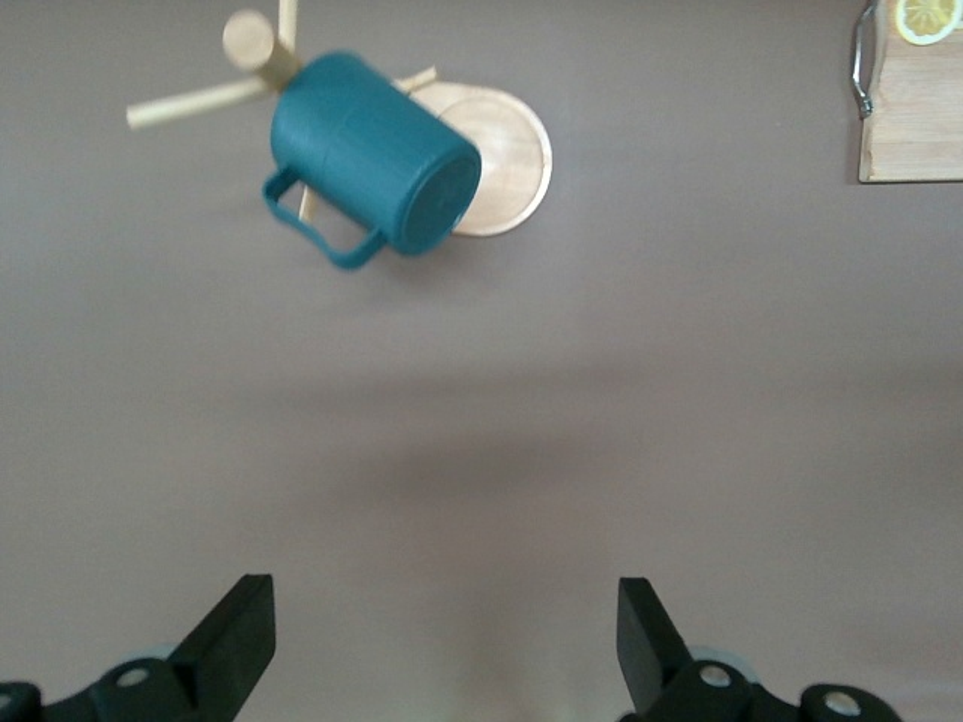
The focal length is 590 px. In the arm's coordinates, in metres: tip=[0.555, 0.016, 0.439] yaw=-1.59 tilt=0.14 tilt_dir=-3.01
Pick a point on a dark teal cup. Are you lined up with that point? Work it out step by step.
Dark teal cup: pixel (349, 136)
Going straight down, the gripper lands at: (466, 332)
Error right in the picture ≈ -0.057 m
Error up in the picture ≈ 0.153 m
Picture right, in the arm's axes = (cos(yaw), sin(yaw)) = (cos(-1.59), sin(-1.59)) = (-0.019, -1.000)
Picture up, in the arm's axes = (-sin(yaw), cos(yaw)) = (1.000, -0.019)
Move = error right × picture right + error up × picture up = -0.057 × (-0.019, -1.000) + 0.153 × (1.000, -0.019) = (0.154, 0.054) m
Target = tip + move = (0.555, 0.016) + (0.154, 0.054) = (0.709, 0.070) m
Distance to move = √(0.154² + 0.054²) = 0.163 m
Lined up (within 0.02 m)? 0.163 ≥ 0.02, so no
